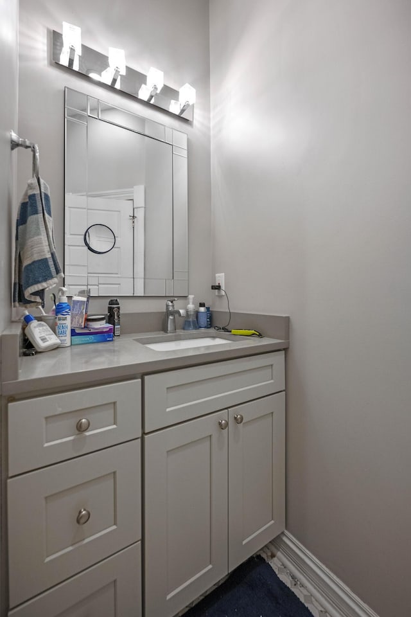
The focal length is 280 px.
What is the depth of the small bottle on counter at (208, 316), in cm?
158.1
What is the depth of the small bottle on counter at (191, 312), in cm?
149.6
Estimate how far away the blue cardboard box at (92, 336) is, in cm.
110.2
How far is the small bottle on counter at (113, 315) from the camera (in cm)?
122.5
